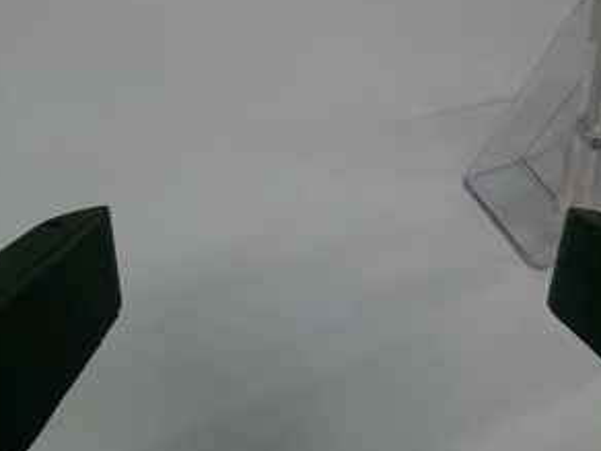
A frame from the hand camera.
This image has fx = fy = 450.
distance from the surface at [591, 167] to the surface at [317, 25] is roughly 190 mm
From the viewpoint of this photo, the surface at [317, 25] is 288 mm away.
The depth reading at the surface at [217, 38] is 264 mm.
